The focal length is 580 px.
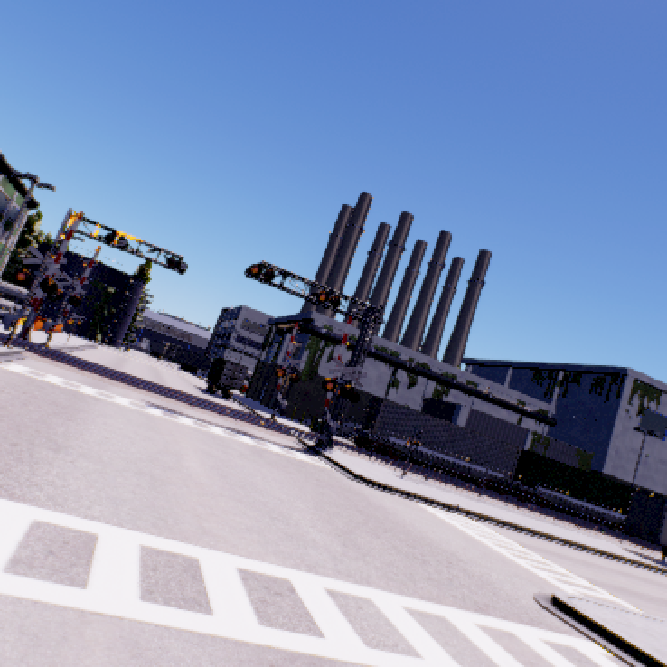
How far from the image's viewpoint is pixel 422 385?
61854mm

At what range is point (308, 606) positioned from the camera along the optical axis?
799 cm

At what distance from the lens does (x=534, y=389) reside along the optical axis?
7116 centimetres

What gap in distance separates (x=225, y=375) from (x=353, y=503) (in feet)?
126

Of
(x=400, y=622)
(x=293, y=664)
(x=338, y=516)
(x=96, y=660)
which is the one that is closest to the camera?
(x=96, y=660)

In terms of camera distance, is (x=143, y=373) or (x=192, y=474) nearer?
(x=192, y=474)

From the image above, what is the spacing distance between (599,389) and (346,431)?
28.0 meters

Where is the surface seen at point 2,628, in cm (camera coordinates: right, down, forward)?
(-277, 249, 506)

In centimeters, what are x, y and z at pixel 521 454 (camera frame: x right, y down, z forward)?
(1520, 981, 4625)

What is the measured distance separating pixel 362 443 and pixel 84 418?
28.4 meters

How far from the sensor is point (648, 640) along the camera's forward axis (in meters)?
11.7

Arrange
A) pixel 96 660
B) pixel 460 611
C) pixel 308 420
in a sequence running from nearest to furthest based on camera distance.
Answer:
pixel 96 660 → pixel 460 611 → pixel 308 420

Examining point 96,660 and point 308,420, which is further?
point 308,420

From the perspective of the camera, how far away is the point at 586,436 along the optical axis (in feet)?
199

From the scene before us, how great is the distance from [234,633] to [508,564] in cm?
1260

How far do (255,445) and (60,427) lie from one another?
11.6 metres

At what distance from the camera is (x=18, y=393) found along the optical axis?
58.3ft

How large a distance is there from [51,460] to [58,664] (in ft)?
23.2

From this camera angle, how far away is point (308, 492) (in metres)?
17.6

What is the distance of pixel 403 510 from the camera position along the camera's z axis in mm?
20750

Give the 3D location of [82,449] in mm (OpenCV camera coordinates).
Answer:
(-5483, 2557, 13008)

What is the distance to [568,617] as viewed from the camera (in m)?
12.3

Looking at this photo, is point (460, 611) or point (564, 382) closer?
point (460, 611)
